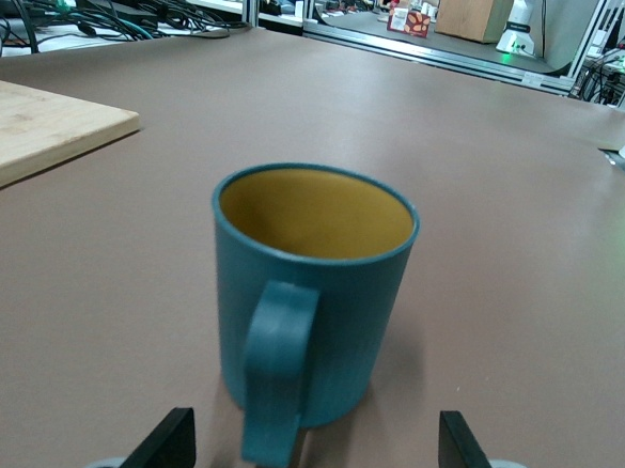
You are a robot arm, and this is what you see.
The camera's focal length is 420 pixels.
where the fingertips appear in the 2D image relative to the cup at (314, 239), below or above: below
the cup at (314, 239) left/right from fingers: 0.5 cm left
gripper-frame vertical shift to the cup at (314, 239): 6.9 cm up
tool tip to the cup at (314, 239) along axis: 4.8 cm
